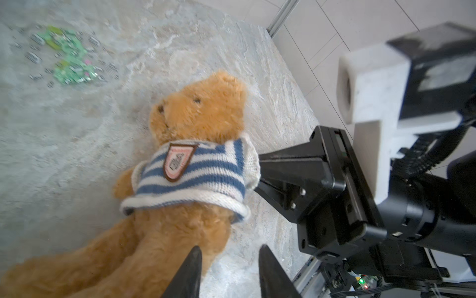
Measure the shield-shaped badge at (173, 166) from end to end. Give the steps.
Physical span ~ 3.3 cm
Edges: (167, 179), (184, 145)
Span in pixels = sqrt((184 - 167)**2 + (179 - 145)**2) = 38 px
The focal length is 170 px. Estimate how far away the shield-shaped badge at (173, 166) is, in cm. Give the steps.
Distance = focal length * physical span / span in pixels = 170 * 3.3 / 38 = 14.8 cm
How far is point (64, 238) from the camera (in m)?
0.18
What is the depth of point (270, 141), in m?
0.42
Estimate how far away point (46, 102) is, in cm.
21.5
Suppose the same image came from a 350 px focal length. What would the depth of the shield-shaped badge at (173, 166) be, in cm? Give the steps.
Distance = focal length * physical span / span in pixels = 350 * 3.3 / 38 = 30.4 cm
